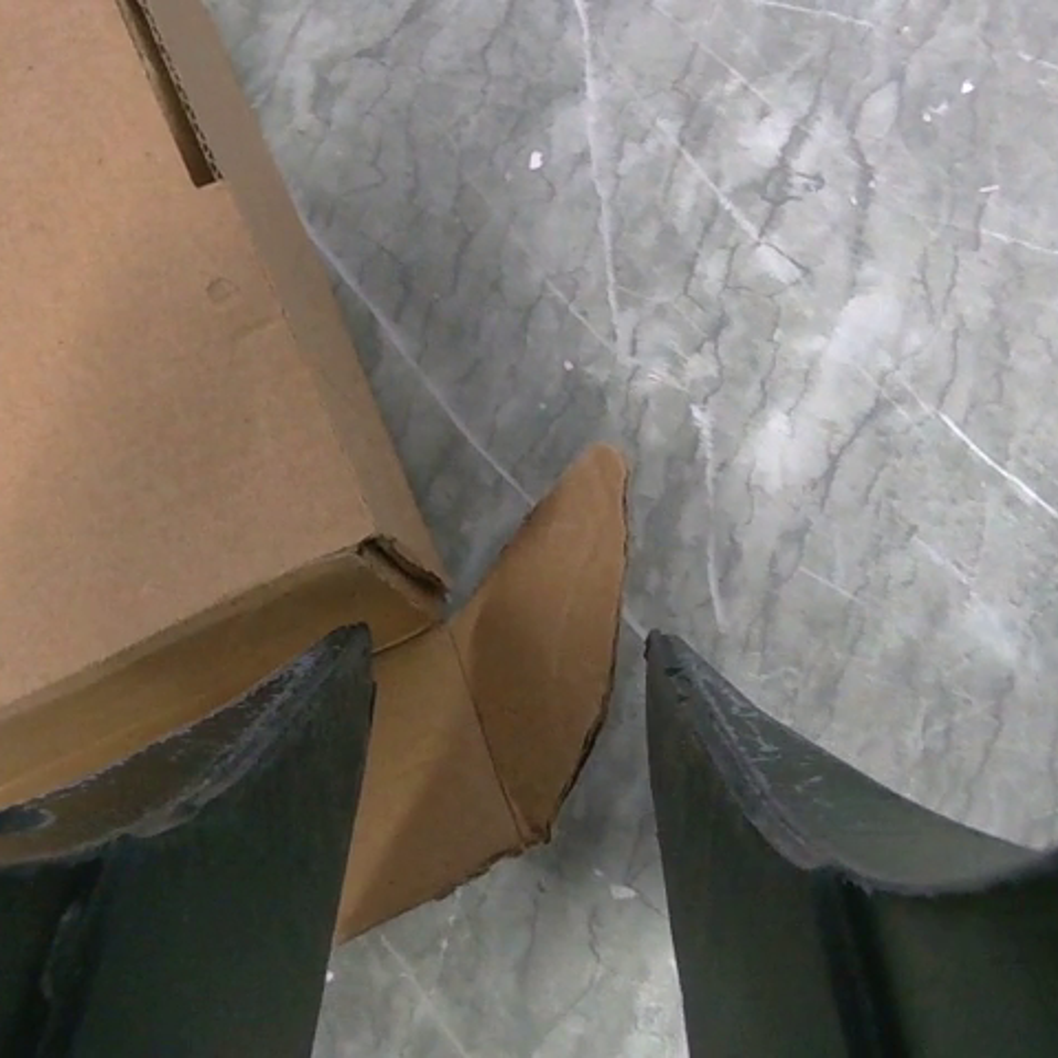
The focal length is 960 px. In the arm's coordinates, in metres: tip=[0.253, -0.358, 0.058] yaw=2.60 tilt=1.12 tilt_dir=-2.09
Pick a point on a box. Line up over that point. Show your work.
Box: pixel (14, 494)
Spot straight below the gripper: (515, 656)
Error right in the image ≈ -0.068 m
Error up in the image ≈ 0.018 m
Image right, in the arm's axes = (cos(yaw), sin(yaw)) = (cos(2.60), sin(2.60)) = (-0.857, 0.516)
Image up, in the arm's axes = (-sin(yaw), cos(yaw)) = (-0.516, -0.857)
Move = error right × image right + error up × image up = -0.068 × (-0.857, 0.516) + 0.018 × (-0.516, -0.857) = (0.049, -0.051) m
Target = tip + move = (0.253, -0.358) + (0.049, -0.051) = (0.302, -0.409) m
Distance to move = √(0.049² + (-0.051)²) = 0.071 m
Lined up before moving (within 0.02 m)? 0.071 ≥ 0.02, so no
